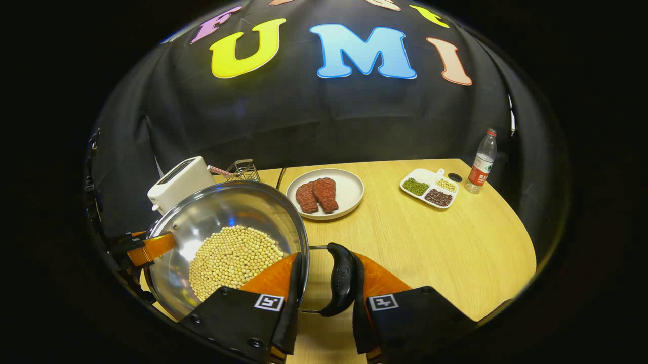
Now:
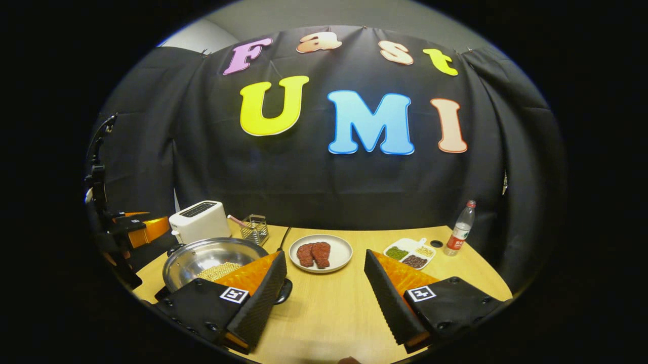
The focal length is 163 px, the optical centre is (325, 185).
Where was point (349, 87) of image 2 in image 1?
[333, 22]
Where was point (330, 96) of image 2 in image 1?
[312, 29]
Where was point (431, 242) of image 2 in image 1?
[449, 176]
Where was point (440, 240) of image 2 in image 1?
[458, 174]
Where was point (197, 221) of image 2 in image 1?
[175, 183]
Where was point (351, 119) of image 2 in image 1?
[340, 46]
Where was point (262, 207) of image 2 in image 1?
[249, 151]
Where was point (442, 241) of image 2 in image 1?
[461, 176]
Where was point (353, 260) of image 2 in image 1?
[366, 198]
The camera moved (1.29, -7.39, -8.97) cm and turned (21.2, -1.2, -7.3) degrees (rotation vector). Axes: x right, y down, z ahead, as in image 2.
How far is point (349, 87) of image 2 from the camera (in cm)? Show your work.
Match in image 1: (333, 22)
Lens distortion: too large to triangulate
Estimated depth ≈ 57.6 cm
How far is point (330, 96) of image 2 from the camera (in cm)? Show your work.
Match in image 1: (312, 29)
Lens distortion: too large to triangulate
Estimated depth ≈ 58.7 cm
